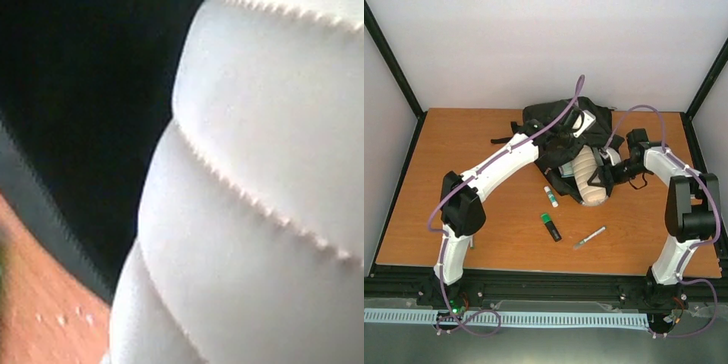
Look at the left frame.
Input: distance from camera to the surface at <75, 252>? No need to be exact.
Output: ~6 in
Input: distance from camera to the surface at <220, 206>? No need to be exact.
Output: ~3 in
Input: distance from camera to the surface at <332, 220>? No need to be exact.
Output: ~3 in
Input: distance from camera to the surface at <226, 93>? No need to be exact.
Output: ~3 in
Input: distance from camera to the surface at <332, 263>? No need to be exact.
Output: ~3 in
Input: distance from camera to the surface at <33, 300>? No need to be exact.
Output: ~10 in
